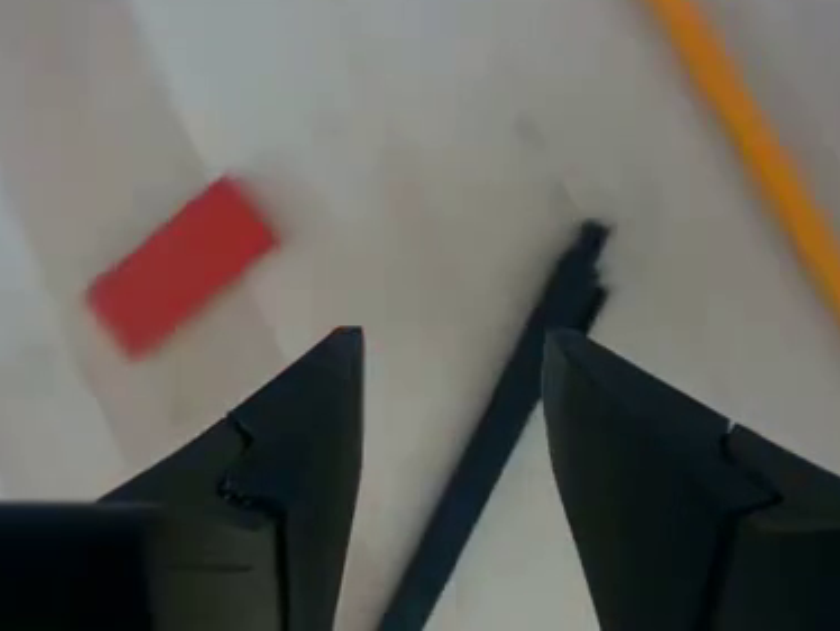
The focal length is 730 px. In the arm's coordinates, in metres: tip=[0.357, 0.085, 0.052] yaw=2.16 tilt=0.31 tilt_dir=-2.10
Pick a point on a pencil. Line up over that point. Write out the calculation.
Pencil: at (751, 144)
Where the gripper would land: (471, 301)
Offset right in the image ≈ 0.059 m
Offset up in the image ≈ 0.035 m
Image right, in the arm's axes = (cos(yaw), sin(yaw)) = (cos(2.16), sin(2.16)) = (-0.556, 0.831)
Image up, in the arm's axes = (-sin(yaw), cos(yaw)) = (-0.831, -0.556)
Move = offset right * image right + offset up * image up = 0.059 * (-0.556, 0.831) + 0.035 * (-0.831, -0.556) = (-0.062, 0.030) m
Goal = tip + move = (0.357, 0.085) + (-0.062, 0.030) = (0.295, 0.115) m
Distance to move = sqrt((-0.062)^2 + 0.030^2) = 0.069 m
Lined up to begin with (within 0.02 m)? 0.069 >= 0.02, so no
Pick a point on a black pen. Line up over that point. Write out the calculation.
Black pen: at (501, 412)
Where the gripper would land: (471, 301)
Offset right in the image ≈ 0.006 m
Offset up in the image ≈ -0.025 m
Image right, in the arm's axes = (cos(yaw), sin(yaw)) = (cos(2.16), sin(2.16)) = (-0.556, 0.831)
Image up, in the arm's axes = (-sin(yaw), cos(yaw)) = (-0.831, -0.556)
Move = offset right * image right + offset up * image up = 0.006 * (-0.556, 0.831) + (-0.025) * (-0.831, -0.556) = (0.017, 0.019) m
Goal = tip + move = (0.357, 0.085) + (0.017, 0.019) = (0.374, 0.104) m
Distance to move = sqrt(0.017^2 + 0.019^2) = 0.025 m
Lined up to begin with (within 0.02 m)? 0.025 >= 0.02, so no
